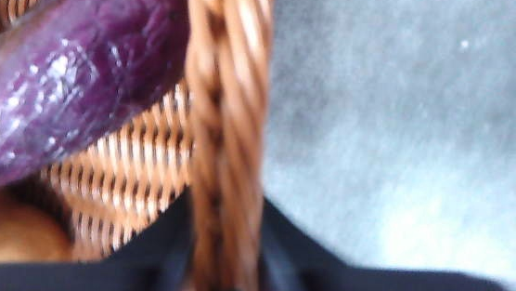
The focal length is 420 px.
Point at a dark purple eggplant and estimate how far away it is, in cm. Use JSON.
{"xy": [94, 54], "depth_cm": 10.1}
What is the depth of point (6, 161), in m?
0.113
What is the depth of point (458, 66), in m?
0.112
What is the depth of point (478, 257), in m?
0.123
